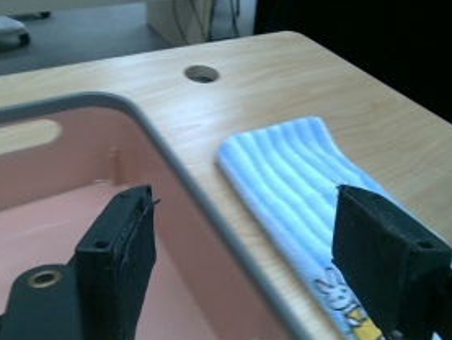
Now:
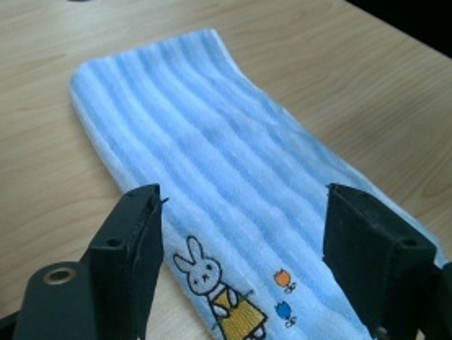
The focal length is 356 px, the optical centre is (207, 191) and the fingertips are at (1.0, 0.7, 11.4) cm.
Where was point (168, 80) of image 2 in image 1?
[289, 154]
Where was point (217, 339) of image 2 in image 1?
out of view
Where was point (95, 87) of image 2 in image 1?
[241, 155]
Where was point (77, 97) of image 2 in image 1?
[227, 161]
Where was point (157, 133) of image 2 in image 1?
[288, 192]
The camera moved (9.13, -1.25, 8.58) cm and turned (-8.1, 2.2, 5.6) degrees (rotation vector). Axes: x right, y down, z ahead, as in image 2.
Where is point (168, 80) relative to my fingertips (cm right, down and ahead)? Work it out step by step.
In image 1: (289, 154)
Lens distortion: small
With the camera's turn undone = (289, 154) rotated by (8.1, -2.2, -5.6) degrees = (270, 95)
Shift in x = 270 - 168 = 102 px
Pixels from centre = 270 - 207 = 63 px
Depth = (focal length × move right - pixels from centre × move ahead) / shift = (356 × 9.13 - 63 × 8.58) / 102 = (3250.28 - 540.54) / 102 = 2709.74 / 102 = 26.6 cm
Right of the camera = (x - centre x) × depth / focal length = (168 - 207) × 26.6 / 356 = -2.9 cm
Down from the camera = (y - centre y) × depth / focal length = (80 - 191) × 26.6 / 356 = -8.3 cm
From the fingertips = (right, down, depth) - fingertips = (-2.9, -8.3, 26.6) - (1.0, 0.7, 11.4) = (-3.9, -9.0, 15.2) cm
Between the fingers? no
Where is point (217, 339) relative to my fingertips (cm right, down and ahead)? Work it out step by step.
In image 1: out of view, so can't triangulate
Depth ≈ 16.8 cm
Right of the camera = (x - centre x) × depth / focal length = (217 - 207) × 16.8 / 356 = 0.5 cm
Down from the camera = (y - centre y) × depth / focal length = (339 - 191) × 16.8 / 356 = 7.0 cm
From the fingertips = (right, down, depth) - fingertips = (0.5, 7.0, 16.8) - (1.0, 0.7, 11.4) = (-0.5, 6.3, 5.4) cm
Between the fingers? no
